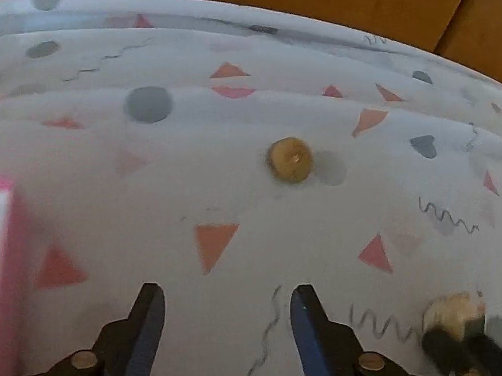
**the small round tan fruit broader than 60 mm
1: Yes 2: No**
2

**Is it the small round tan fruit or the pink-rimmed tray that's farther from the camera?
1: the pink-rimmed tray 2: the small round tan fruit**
2

